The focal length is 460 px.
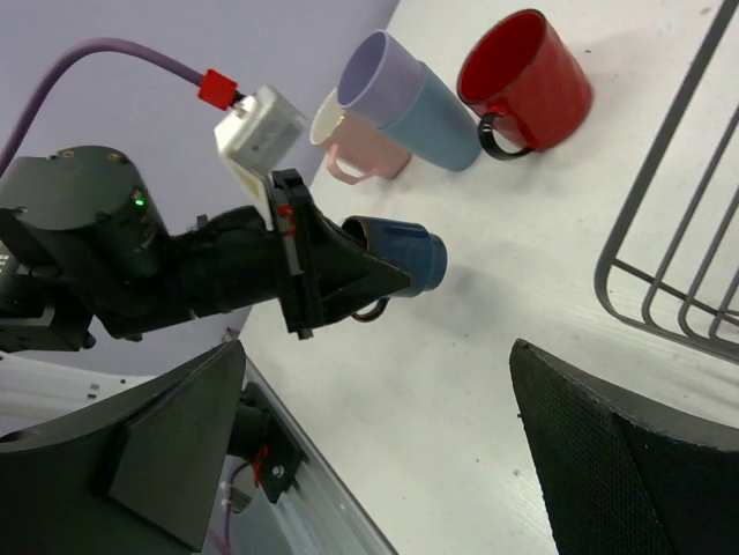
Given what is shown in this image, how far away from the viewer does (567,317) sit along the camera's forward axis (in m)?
0.335

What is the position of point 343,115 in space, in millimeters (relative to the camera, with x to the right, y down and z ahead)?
(-40, -191, 510)

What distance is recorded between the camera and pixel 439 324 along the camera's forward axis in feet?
1.423

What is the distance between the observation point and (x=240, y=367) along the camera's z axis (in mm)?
145

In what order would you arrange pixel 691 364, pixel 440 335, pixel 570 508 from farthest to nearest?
pixel 440 335 → pixel 691 364 → pixel 570 508

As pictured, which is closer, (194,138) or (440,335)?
(440,335)

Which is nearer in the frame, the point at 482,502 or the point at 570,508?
the point at 570,508

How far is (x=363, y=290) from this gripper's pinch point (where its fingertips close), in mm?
178

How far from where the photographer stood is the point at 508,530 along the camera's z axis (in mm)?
310

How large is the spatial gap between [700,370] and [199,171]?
0.720 metres

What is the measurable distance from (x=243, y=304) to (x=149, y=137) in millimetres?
531

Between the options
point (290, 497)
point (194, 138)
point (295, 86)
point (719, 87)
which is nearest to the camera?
point (719, 87)

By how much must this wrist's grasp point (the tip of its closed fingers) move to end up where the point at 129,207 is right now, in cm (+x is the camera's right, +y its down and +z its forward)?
(-12.7, -5.8, 8.2)

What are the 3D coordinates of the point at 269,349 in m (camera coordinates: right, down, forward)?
(-0.165, 0.098, 0.688)

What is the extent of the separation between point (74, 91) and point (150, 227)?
0.538 meters

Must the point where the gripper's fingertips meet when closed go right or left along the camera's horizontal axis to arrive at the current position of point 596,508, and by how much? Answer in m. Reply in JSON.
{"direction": "right", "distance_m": 0.044}

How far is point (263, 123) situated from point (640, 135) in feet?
0.926

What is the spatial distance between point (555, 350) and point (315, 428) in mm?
304

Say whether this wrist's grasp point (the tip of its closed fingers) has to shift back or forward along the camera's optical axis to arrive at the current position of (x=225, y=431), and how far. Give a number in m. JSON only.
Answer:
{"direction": "back", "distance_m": 0.018}

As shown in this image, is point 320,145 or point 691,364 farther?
point 320,145

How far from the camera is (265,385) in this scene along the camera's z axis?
25.82 inches

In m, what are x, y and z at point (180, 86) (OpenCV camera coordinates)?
(-0.307, -0.307, 0.696)

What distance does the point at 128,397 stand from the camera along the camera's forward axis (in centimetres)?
9.7

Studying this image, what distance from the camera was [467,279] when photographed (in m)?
0.428

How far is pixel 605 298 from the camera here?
202 mm

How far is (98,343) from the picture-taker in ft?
2.396

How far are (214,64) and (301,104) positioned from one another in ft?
0.511
